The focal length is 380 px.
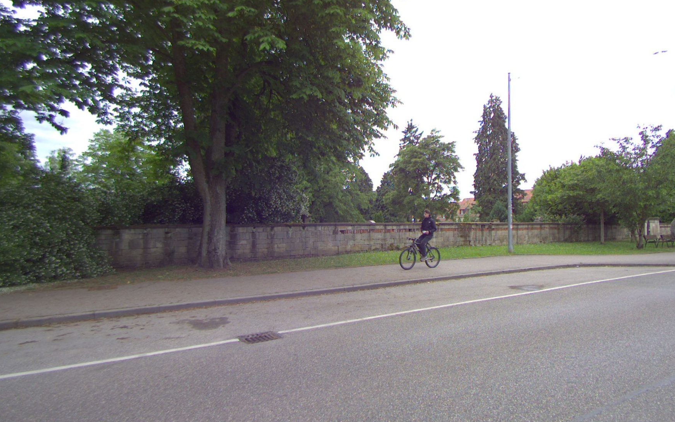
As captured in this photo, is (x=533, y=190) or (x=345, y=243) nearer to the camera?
(x=345, y=243)

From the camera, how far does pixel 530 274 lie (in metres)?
11.1

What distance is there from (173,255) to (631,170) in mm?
24050

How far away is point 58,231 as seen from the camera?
9759 mm

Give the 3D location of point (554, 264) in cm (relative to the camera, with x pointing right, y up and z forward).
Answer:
(793, -187, 1359)

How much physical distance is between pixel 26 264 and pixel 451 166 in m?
52.6

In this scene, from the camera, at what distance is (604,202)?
24796 millimetres

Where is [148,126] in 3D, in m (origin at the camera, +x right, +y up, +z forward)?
(-7.67, 3.32, 15.78)

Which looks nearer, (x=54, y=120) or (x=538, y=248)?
(x=54, y=120)

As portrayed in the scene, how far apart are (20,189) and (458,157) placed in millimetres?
54517

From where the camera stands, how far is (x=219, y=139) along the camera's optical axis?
1225 centimetres

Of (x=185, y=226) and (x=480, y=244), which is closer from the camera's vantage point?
(x=185, y=226)

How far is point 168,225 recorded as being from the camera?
13085 mm

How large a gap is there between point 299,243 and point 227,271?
15.3 feet

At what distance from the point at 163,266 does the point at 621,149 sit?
73.8 feet

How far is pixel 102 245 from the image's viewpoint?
12166mm

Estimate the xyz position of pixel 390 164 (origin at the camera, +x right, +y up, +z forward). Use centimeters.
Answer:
(765, 633, 5391)

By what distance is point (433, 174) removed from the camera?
59939mm

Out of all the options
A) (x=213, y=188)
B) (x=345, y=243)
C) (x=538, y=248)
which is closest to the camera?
(x=213, y=188)

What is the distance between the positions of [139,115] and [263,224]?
6.61 meters

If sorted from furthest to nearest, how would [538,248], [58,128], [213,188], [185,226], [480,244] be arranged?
[480,244] → [538,248] → [185,226] → [213,188] → [58,128]

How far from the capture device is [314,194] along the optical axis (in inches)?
1481

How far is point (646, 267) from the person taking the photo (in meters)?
12.6
